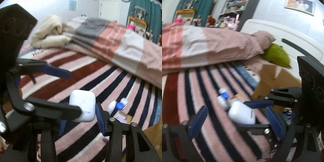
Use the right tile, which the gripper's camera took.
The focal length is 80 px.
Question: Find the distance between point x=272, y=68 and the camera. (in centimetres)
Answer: Roughly 37.5 cm.

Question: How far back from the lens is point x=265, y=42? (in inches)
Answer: That's 25.2 in.

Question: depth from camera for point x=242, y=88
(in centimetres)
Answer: Estimated at 42.0 cm.

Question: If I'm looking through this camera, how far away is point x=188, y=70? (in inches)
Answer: About 15.0 in from the camera.

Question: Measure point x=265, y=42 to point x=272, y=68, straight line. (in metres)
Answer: 0.401 m

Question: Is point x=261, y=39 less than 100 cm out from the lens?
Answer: yes

